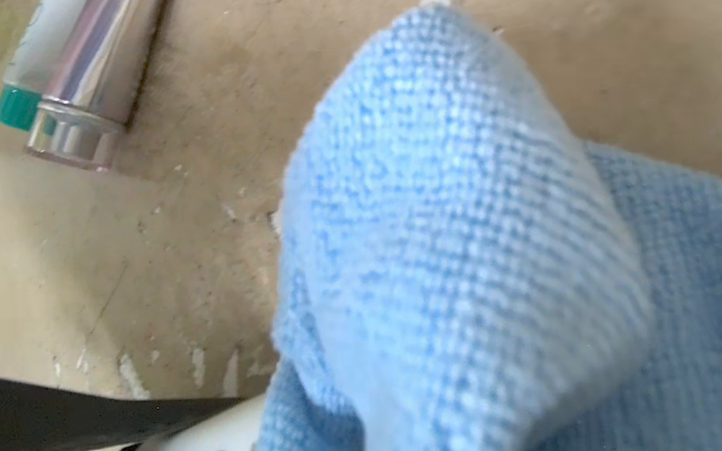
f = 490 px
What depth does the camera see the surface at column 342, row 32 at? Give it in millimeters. 154mm
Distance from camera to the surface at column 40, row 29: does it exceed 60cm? No
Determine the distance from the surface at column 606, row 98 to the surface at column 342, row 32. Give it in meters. 0.087m
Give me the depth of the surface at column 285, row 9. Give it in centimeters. 17.3cm
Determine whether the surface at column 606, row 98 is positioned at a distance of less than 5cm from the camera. No
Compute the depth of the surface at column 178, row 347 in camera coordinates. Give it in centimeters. 19.9cm
